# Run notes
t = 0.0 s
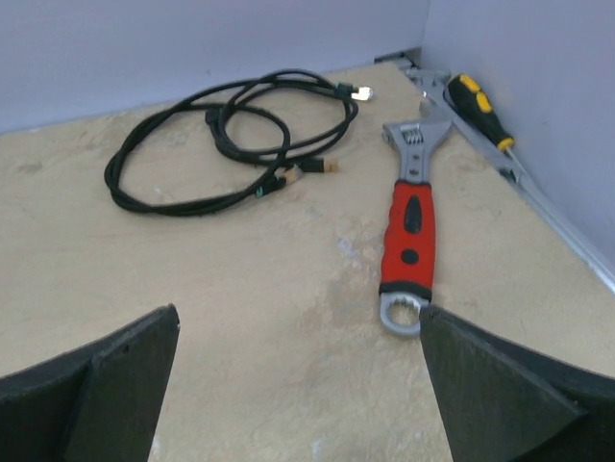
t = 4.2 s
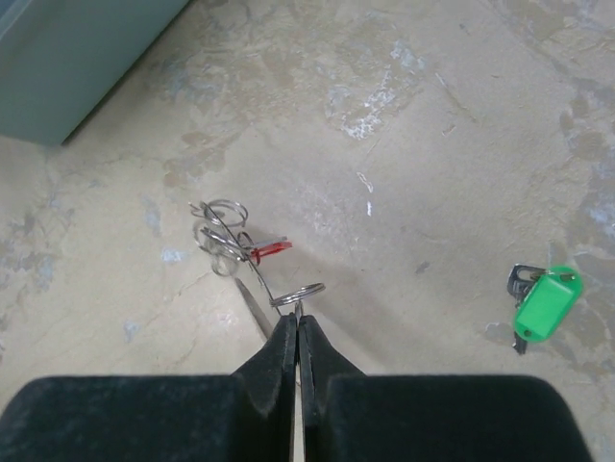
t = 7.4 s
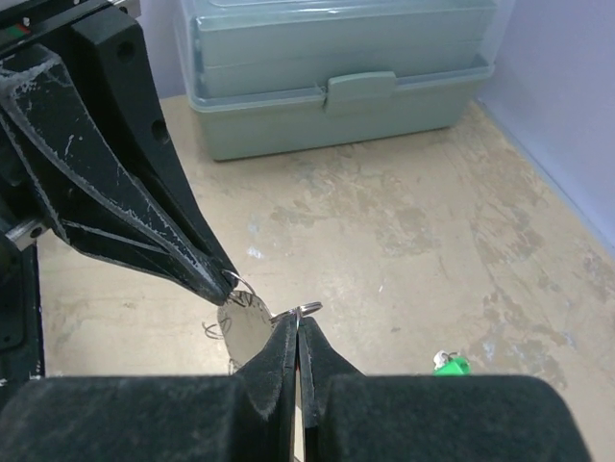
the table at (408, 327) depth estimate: 19 inches
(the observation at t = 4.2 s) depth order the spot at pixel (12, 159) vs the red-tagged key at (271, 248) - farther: the spot at pixel (12, 159)
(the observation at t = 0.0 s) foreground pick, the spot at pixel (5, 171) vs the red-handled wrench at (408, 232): the red-handled wrench at (408, 232)
